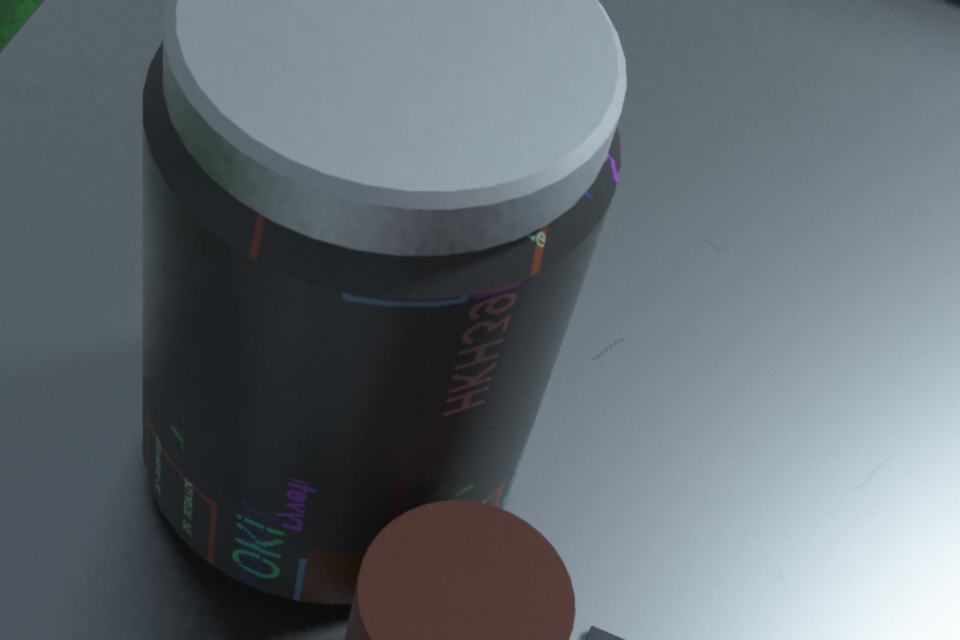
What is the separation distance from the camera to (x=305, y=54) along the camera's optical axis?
248 millimetres

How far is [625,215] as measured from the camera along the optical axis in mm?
422

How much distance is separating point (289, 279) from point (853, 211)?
0.793 ft

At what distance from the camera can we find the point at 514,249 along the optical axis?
0.822 ft

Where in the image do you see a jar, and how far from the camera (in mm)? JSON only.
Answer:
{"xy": [360, 261], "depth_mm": 243}

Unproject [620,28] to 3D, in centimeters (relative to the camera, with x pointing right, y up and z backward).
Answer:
(4.4, 9.2, -47.4)

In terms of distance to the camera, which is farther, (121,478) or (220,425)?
(121,478)

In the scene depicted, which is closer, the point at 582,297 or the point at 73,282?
the point at 73,282

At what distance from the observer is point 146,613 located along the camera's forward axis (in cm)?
32.1

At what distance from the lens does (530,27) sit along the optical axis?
0.860ft

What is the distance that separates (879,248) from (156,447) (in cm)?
22.1

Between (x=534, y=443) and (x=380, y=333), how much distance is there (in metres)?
0.123

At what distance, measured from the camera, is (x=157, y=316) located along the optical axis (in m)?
0.283

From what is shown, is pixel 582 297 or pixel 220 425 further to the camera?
pixel 582 297

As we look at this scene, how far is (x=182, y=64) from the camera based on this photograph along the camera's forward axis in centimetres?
24.2

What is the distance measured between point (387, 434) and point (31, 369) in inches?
4.74

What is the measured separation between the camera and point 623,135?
442mm

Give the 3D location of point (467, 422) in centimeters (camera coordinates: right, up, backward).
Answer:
(-0.2, -1.9, -28.1)
